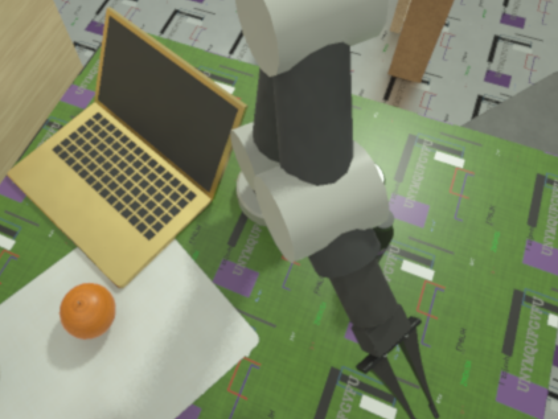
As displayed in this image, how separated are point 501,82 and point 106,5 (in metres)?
1.664

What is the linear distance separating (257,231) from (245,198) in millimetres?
59

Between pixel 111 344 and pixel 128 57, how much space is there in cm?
46.2

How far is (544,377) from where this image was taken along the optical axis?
2.588 feet

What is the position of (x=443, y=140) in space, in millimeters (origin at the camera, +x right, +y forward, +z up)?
(286, 952, 122)

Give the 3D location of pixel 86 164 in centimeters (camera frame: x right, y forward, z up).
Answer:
(-33.8, 89.7, 7.9)

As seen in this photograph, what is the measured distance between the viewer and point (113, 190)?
0.876 metres

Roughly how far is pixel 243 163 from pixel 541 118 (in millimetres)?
1029

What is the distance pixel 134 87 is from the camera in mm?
873

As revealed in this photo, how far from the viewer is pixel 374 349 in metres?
0.567

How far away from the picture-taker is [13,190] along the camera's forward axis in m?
0.885

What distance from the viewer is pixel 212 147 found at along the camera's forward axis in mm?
823

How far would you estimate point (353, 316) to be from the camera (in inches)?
22.20

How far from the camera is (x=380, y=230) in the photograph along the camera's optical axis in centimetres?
72.7
